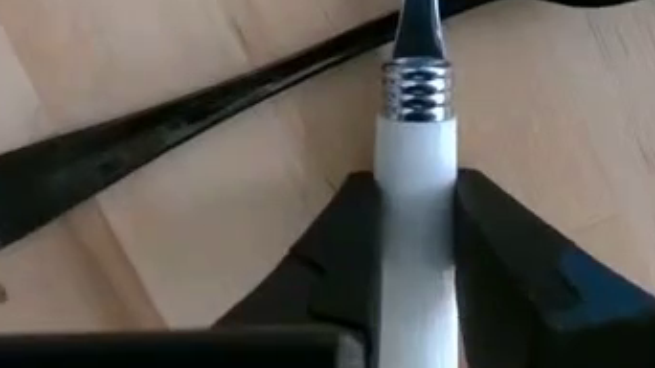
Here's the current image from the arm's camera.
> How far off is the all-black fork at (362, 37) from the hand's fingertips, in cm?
3.0 centimeters
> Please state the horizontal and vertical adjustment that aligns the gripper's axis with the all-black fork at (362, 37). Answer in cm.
0.9 centimeters left, 2.8 centimeters up
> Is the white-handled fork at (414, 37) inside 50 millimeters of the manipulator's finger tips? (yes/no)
yes
